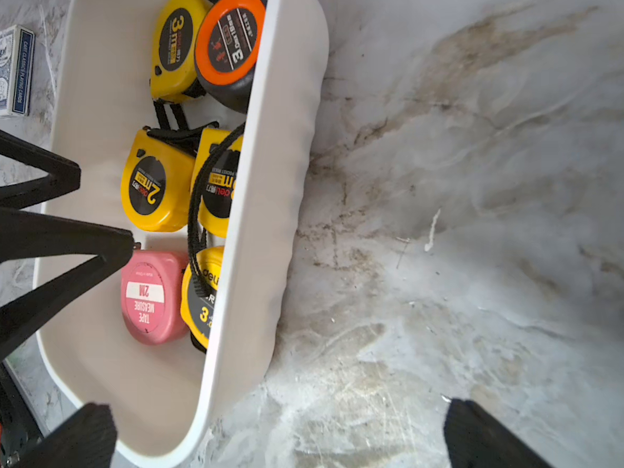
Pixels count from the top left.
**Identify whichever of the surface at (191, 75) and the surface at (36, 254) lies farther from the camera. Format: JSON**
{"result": "surface at (191, 75)"}

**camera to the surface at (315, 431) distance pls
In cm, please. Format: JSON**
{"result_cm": 19.0}

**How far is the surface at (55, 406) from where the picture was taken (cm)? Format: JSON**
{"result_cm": 32.7}

